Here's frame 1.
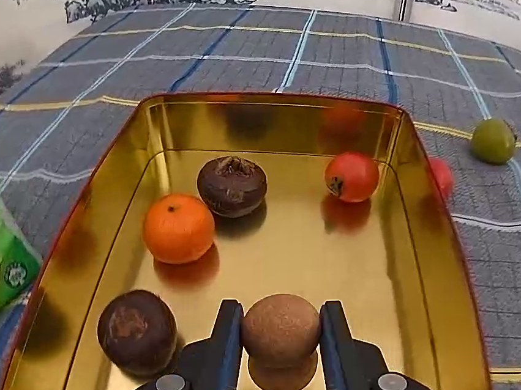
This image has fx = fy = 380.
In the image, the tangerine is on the left.
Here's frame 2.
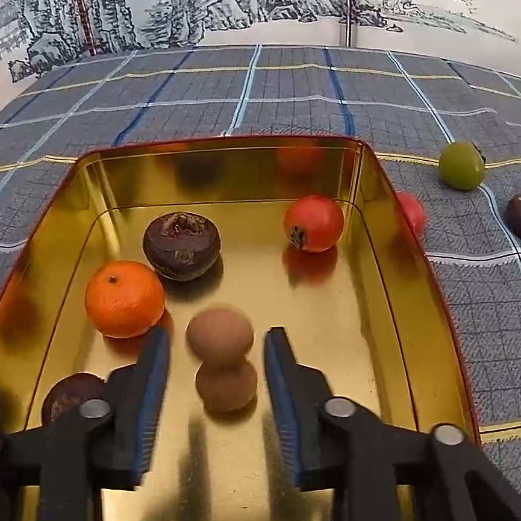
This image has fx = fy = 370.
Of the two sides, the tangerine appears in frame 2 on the left.
